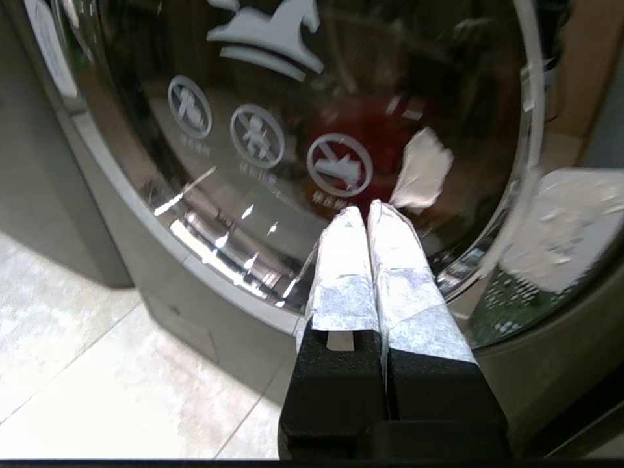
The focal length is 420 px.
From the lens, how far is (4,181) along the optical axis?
69.8cm

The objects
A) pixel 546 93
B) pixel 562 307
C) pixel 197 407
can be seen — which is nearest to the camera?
pixel 546 93

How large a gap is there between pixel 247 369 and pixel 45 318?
480mm

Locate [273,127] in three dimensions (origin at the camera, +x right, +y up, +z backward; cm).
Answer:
(-3.0, 8.5, -33.7)

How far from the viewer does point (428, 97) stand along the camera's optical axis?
0.259 meters

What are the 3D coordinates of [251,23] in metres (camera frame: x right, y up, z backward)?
(-0.041, 0.144, -0.289)

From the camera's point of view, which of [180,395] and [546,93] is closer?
[546,93]

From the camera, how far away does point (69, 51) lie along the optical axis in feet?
1.334

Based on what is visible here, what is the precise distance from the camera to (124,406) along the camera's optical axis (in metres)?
0.743

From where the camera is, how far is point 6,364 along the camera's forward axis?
2.588ft

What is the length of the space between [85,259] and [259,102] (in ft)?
2.014

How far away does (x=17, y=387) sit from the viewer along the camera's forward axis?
2.496 ft

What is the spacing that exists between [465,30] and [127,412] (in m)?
0.772

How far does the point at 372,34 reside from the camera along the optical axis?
253 mm

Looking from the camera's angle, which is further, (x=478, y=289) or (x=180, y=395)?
(x=180, y=395)

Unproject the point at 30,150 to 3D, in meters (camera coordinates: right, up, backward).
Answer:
(-0.404, 0.120, -0.621)

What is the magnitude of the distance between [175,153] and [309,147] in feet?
0.529

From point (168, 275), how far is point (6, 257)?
606 millimetres

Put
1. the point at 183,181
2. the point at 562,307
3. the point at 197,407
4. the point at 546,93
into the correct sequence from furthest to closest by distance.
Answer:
the point at 197,407
the point at 183,181
the point at 562,307
the point at 546,93

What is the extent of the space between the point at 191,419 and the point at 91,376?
0.209m

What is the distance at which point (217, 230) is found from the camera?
0.463 m

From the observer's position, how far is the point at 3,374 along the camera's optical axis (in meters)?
0.777
